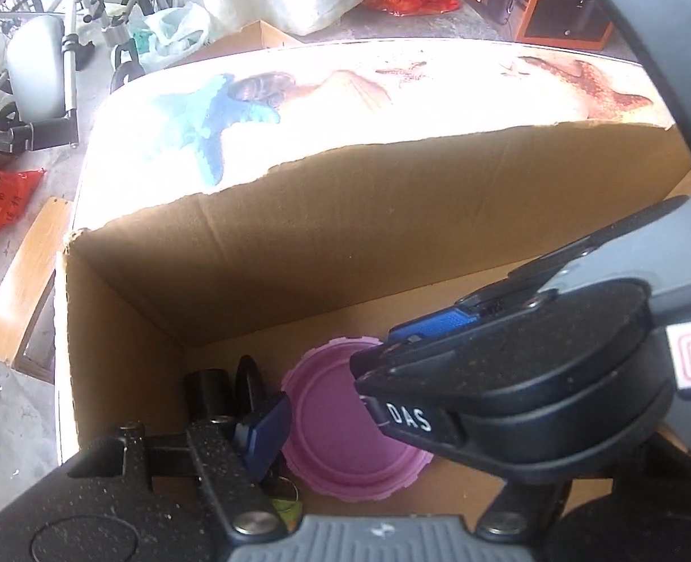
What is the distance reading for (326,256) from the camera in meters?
0.172

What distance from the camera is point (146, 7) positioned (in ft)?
2.954

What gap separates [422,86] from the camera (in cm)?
29.7

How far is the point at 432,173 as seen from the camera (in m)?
0.143

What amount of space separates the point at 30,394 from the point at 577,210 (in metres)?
0.931

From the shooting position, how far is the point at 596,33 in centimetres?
107.5

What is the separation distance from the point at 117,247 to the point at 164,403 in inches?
2.81

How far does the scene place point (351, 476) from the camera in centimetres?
16.1

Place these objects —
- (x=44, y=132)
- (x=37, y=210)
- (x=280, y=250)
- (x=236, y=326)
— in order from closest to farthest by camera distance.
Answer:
1. (x=280, y=250)
2. (x=236, y=326)
3. (x=44, y=132)
4. (x=37, y=210)

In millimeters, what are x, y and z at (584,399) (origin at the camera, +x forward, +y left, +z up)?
(60, -39, -19)

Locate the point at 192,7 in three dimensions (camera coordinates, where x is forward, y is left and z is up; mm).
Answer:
(855, 403, 695)

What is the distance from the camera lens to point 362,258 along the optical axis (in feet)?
0.594

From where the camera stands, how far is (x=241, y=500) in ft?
0.214

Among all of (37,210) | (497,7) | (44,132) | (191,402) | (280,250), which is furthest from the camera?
(497,7)

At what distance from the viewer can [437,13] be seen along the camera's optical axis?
115.7 centimetres

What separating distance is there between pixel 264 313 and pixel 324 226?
0.214 ft

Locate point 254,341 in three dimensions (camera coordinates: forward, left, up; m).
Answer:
(0.211, 0.047, -0.031)

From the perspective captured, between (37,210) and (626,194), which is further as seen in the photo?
(37,210)

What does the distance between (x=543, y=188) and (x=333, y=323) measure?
0.123m

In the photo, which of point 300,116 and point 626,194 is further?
point 300,116

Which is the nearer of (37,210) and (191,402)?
(191,402)

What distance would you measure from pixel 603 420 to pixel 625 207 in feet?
0.661

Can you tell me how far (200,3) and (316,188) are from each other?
1105mm
